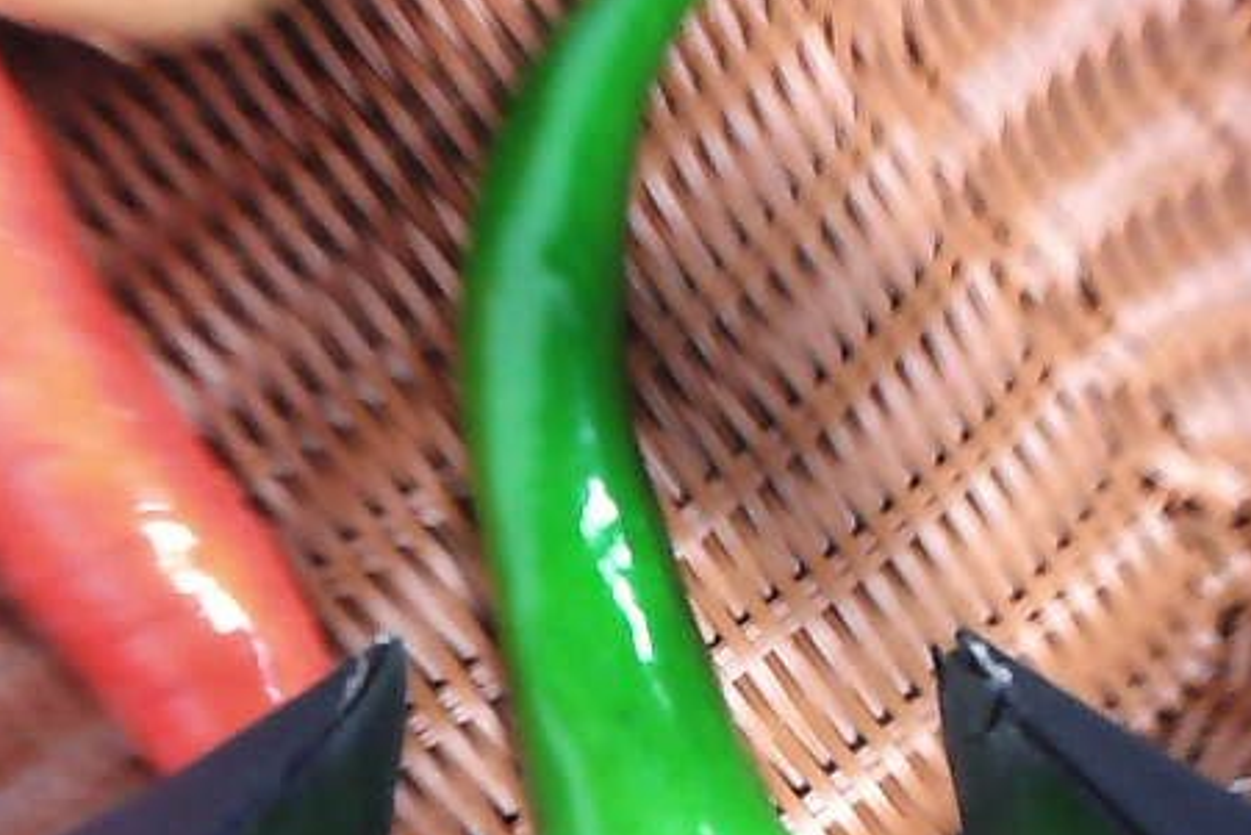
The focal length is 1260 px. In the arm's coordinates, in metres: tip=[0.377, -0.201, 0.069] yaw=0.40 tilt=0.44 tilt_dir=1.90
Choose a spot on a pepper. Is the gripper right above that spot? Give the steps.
Pepper: at (600, 564)
Going straight down, the gripper lands at: (673, 660)
Error right in the picture ≈ -0.008 m
Error up in the picture ≈ 0.011 m
Picture right, in the arm's axes = (cos(yaw), sin(yaw)) = (cos(0.40), sin(0.40)) = (0.921, 0.389)
Picture up, in the arm's axes = (-sin(yaw), cos(yaw)) = (-0.389, 0.921)
Move = error right * picture right + error up * picture up = -0.008 * (0.921, 0.389) + 0.011 * (-0.389, 0.921) = (-0.012, 0.007) m
Target = tip + move = (0.377, -0.201) + (-0.012, 0.007) = (0.365, -0.194) m
Length of the move = sqrt((-0.012)^2 + 0.007^2) = 0.014 m
Lined up (within 0.02 m)? 0.014 < 0.02, so yes
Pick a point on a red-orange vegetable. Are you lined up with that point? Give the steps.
Red-orange vegetable: at (18, 367)
Going straight down, the gripper lands at: (673, 660)
Error right in the picture ≈ -0.076 m
Error up in the picture ≈ 0.034 m
Picture right, in the arm's axes = (cos(yaw), sin(yaw)) = (cos(0.40), sin(0.40)) = (0.921, 0.389)
Picture up, in the arm's axes = (-sin(yaw), cos(yaw)) = (-0.389, 0.921)
Move = error right * picture right + error up * picture up = -0.076 * (0.921, 0.389) + 0.034 * (-0.389, 0.921) = (-0.083, 0.002) m
Target = tip + move = (0.377, -0.201) + (-0.083, 0.002) = (0.294, -0.199) m
Length of the move = sqrt((-0.083)^2 + 0.002^2) = 0.083 m
Lined up (within 0.02 m)? 0.083 >= 0.02, so no
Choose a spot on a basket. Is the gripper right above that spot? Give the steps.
Basket: at (1077, 228)
Going straight down, the gripper lands at: (673, 660)
Error right in the picture ≈ 0.056 m
Error up in the picture ≈ 0.056 m
Picture right, in the arm's axes = (cos(yaw), sin(yaw)) = (cos(0.40), sin(0.40)) = (0.921, 0.389)
Picture up, in the arm's axes = (-sin(yaw), cos(yaw)) = (-0.389, 0.921)
Move = error right * picture right + error up * picture up = 0.056 * (0.921, 0.389) + 0.056 * (-0.389, 0.921) = (0.030, 0.073) m
Target = tip + move = (0.377, -0.201) + (0.030, 0.073) = (0.407, -0.128) m
Length of the move = sqrt(0.030^2 + 0.073^2) = 0.079 m
Lined up (within 0.02 m)? 0.079 >= 0.02, so no
